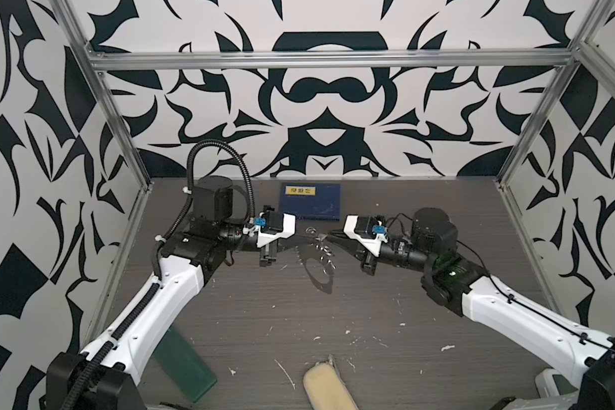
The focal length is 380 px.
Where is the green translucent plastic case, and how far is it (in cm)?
(195, 379), 83.4 cm
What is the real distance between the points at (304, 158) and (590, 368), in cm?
92.7
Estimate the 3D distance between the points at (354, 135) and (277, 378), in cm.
70.8
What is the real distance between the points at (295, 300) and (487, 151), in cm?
77.1
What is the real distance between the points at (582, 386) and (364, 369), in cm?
48.5
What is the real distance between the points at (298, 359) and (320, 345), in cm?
6.0
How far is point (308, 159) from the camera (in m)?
1.22
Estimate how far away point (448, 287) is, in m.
0.59
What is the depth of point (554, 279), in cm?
104.6
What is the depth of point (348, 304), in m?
0.96
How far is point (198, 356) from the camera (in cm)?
87.6
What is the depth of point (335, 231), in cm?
71.3
